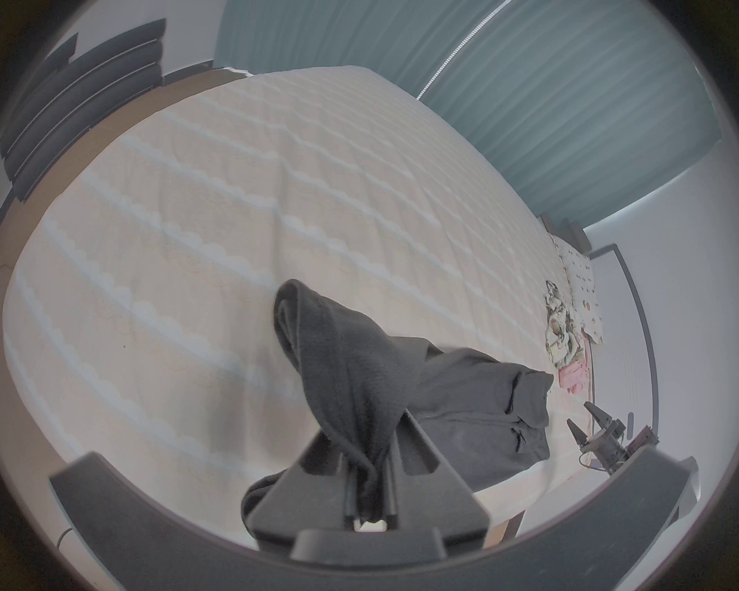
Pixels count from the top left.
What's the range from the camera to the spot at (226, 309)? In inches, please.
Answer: 5.7 inches
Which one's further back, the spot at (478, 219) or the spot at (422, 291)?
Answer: The spot at (478, 219)
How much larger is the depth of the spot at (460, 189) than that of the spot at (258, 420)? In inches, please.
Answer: 12.5 inches
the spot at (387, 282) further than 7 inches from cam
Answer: Yes
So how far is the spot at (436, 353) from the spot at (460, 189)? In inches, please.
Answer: 17.2 inches
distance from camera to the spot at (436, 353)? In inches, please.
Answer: 8.7 inches
